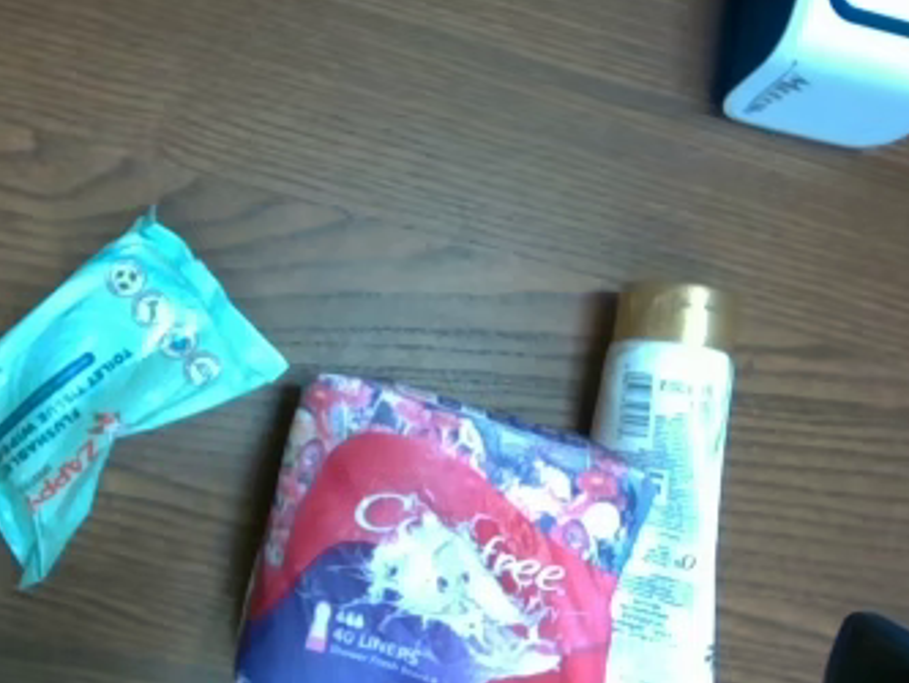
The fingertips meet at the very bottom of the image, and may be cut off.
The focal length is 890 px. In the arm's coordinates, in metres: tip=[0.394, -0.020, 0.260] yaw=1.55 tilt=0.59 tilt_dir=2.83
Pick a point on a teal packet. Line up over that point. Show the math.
Teal packet: pixel (135, 348)
Where the gripper would land: (214, 502)
Error right in the image ≈ -0.032 m
Error up in the image ≈ 0.058 m
Image right, in the arm's axes = (cos(yaw), sin(yaw)) = (cos(1.55), sin(1.55)) = (0.021, 1.000)
Image up, in the arm's axes = (-sin(yaw), cos(yaw)) = (-1.000, 0.021)
Move = error right · image right + error up · image up = -0.032 · (0.021, 1.000) + 0.058 · (-1.000, 0.021) = (-0.059, -0.031) m
Goal = tip + move = (0.394, -0.020) + (-0.059, -0.031) = (0.335, -0.051) m
Length of the move = √((-0.059)² + (-0.031)²) = 0.067 m
Lined up to begin with (within 0.02 m)? 0.067 ≥ 0.02, so no
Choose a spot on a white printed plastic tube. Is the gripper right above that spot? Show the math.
White printed plastic tube: pixel (670, 364)
Where the gripper would land: (214, 502)
Error right in the image ≈ 0.169 m
Error up in the image ≈ 0.056 m
Image right, in the arm's axes = (cos(yaw), sin(yaw)) = (cos(1.55), sin(1.55)) = (0.021, 1.000)
Image up, in the arm's axes = (-sin(yaw), cos(yaw)) = (-1.000, 0.021)
Move = error right · image right + error up · image up = 0.169 · (0.021, 1.000) + 0.056 · (-1.000, 0.021) = (-0.052, 0.170) m
Goal = tip + move = (0.394, -0.020) + (-0.052, 0.170) = (0.342, 0.150) m
Length of the move = √((-0.052)² + 0.170²) = 0.178 m
Lined up (within 0.02 m)? 0.178 ≥ 0.02, so no
